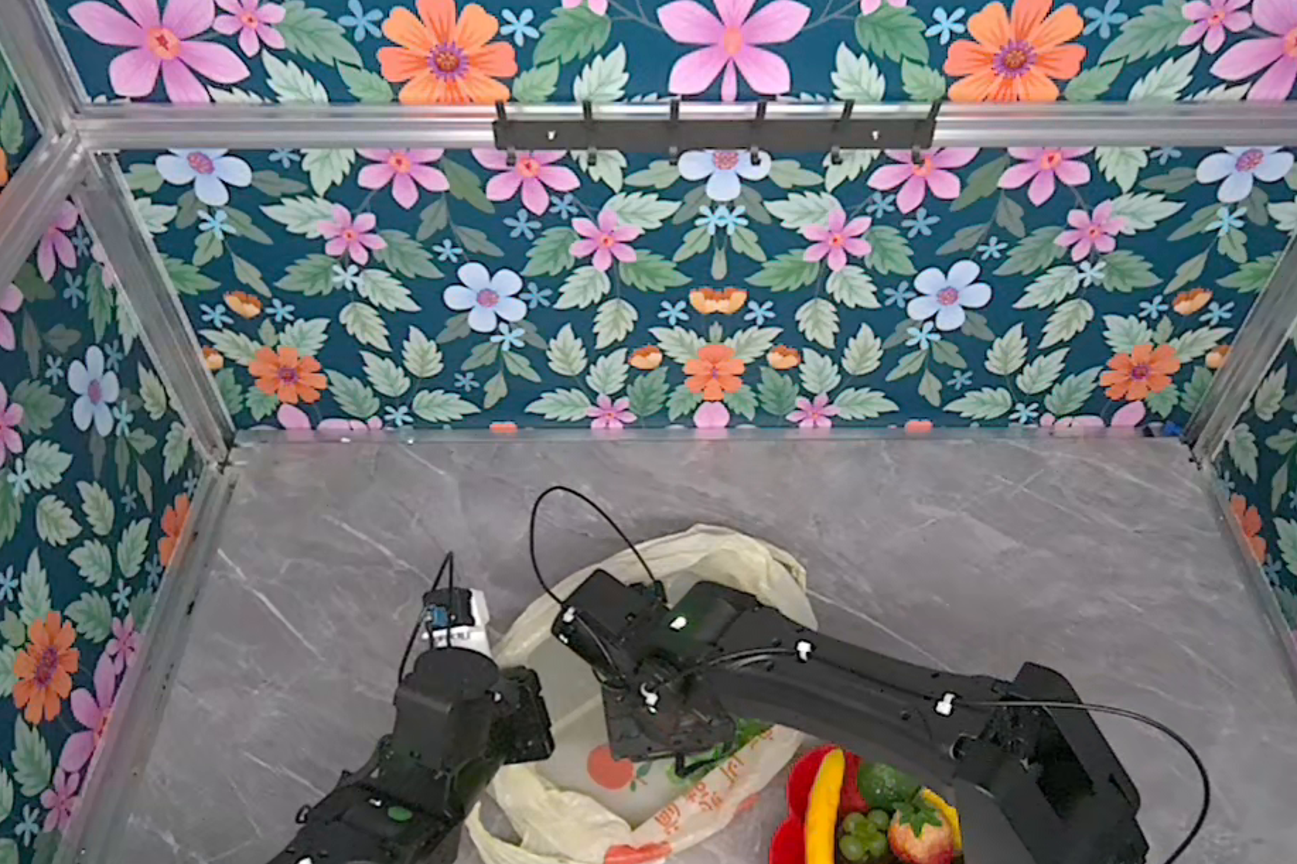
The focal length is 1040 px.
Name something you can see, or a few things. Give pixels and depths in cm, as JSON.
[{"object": "black hook rail", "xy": [675, 135], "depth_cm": 93.2}]
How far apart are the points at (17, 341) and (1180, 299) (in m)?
1.152
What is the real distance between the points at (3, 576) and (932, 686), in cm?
79.1
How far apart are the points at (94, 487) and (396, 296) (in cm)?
36.0
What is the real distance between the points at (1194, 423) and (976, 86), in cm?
54.7
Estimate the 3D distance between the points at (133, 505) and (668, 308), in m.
0.612
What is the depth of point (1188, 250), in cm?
108.0
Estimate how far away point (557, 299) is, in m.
1.121
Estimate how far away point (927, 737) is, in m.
0.564
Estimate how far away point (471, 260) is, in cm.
108.5
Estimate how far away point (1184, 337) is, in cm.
116.8
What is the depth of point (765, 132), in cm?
93.1
